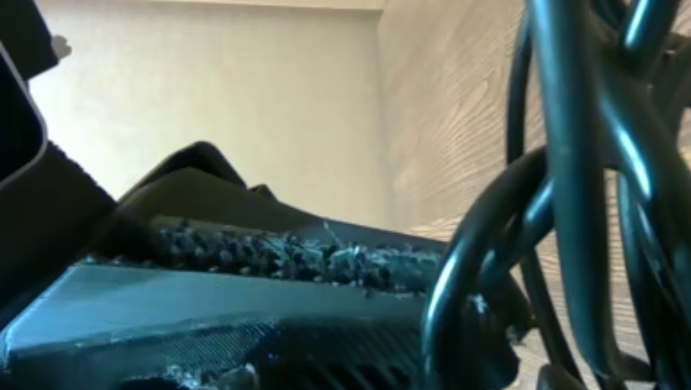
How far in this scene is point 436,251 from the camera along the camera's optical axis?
0.09m

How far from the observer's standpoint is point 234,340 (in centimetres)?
9.1

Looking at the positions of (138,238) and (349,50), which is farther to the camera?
(349,50)

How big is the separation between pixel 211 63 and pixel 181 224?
0.97 m

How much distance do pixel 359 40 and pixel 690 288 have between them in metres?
1.04

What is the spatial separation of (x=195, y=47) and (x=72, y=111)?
225mm

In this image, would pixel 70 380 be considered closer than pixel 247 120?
Yes

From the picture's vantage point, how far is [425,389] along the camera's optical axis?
84 millimetres

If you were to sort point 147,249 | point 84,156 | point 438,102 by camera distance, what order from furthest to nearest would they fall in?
1. point 84,156
2. point 438,102
3. point 147,249

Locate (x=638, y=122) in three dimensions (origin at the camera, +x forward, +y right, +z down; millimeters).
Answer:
(64, 34, -8)

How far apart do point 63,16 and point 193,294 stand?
1.08m

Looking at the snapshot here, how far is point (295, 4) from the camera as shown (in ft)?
3.16

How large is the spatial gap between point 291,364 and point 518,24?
1.465 feet

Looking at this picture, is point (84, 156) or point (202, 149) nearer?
point (202, 149)

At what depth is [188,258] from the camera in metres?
0.11

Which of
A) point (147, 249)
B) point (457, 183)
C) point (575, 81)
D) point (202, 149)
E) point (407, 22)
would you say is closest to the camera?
point (575, 81)

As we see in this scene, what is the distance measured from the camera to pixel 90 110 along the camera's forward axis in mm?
1012

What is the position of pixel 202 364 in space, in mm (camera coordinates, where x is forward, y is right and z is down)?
(95, -22, 26)

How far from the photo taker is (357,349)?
0.288 ft

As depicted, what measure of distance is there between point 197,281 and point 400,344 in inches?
1.39

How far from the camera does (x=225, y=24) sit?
104.4 cm

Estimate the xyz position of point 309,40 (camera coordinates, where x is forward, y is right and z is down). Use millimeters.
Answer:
(1053, -61, -279)

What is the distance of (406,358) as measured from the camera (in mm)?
87
